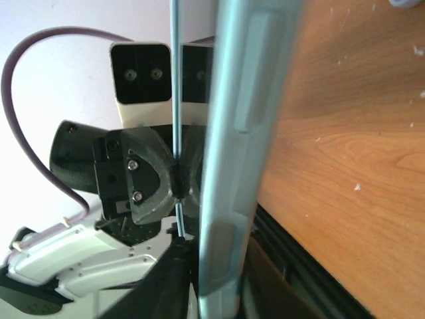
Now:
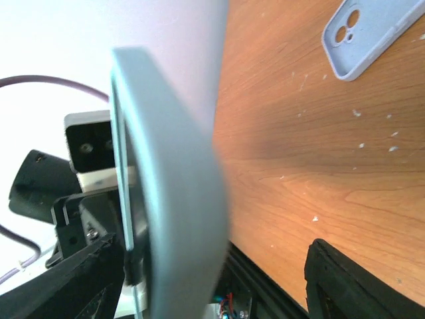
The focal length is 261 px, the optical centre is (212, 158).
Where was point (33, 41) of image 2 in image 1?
[53, 10]
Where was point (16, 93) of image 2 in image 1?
[45, 67]
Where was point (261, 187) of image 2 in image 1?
[295, 151]
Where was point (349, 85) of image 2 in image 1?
[408, 14]
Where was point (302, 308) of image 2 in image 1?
[340, 284]
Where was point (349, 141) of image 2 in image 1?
[405, 90]
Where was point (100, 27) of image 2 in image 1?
out of view
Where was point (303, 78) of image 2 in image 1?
[344, 14]
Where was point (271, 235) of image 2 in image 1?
[305, 204]
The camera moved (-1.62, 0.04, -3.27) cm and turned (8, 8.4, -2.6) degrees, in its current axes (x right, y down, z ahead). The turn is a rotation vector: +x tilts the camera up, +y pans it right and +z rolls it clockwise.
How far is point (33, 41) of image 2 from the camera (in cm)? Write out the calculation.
Match in image 1: (53, 10)
Lens distortion: small
Corrected for the turn = (53, 10) rotated by (-8, -8.4, 2.6) degrees = (16, 35)
Shift in x = 16 - 33 = -17 px
Pixels from centre = 16 - 212 = -196 px
Depth = (focal length * move right - pixels from centre * move ahead) / shift = (261 * (-1.62) - (-196) * (-3.27)) / (-17) = (-422.82 - 640.92) / (-17) = -1063.74 / (-17) = 62.6 cm
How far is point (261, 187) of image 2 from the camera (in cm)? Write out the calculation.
Match in image 1: (295, 151)
Lens distortion: small
Corrected for the turn = (295, 151) rotated by (-8, -8.4, 2.6) degrees = (254, 190)
Shift in x = 254 - 261 = -7 px, too small to triangulate
Estimated depth ~ 39.4 cm
